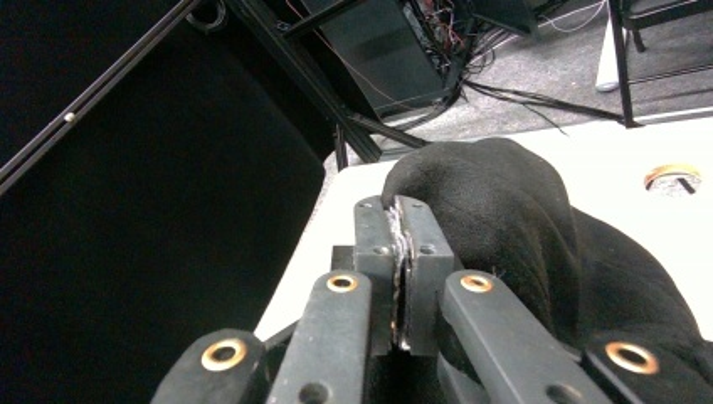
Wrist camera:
The camera sees the surface at (251, 253) at a depth of 4.7 feet.
The estimated depth of the surface at (320, 170) from the camera is 5.8 feet.
Behind the surface at (189, 204), at a greater camera distance, sits the surface at (313, 47), by 1.0 feet.
